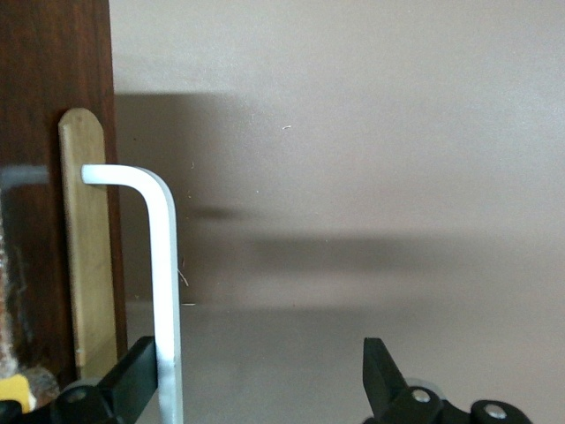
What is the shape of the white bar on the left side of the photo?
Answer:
A bent bar, like an upside-down L
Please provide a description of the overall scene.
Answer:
A dark reddish-brown panel stands at the left, bearing a light tan strip with rounded ends and a bent white bar. Two black gripper fingers with metal screws reach in from the bottom edge. The remainder of the view is a plain, pale grey background crossed by soft shadows.
what is distance of the handle at x=164, y=265 to the camera
(in cm) Round it. Return JSON.
Answer:
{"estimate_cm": 13}
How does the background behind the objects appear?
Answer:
The background is a plain, pale greyish surface with soft shadows and a few small marks.
